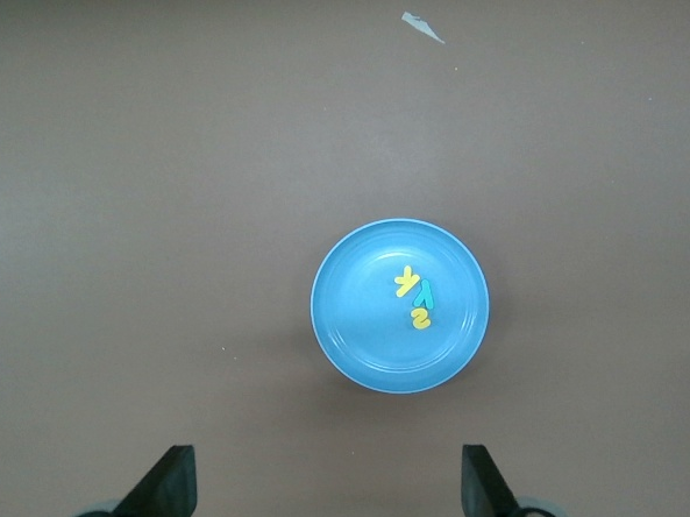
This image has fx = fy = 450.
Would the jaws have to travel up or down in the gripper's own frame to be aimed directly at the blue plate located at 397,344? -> You'd move down.
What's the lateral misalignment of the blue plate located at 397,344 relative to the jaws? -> 5.5cm right.
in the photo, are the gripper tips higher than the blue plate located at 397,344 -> No.
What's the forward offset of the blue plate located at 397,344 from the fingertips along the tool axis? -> That'd be 35.7cm.
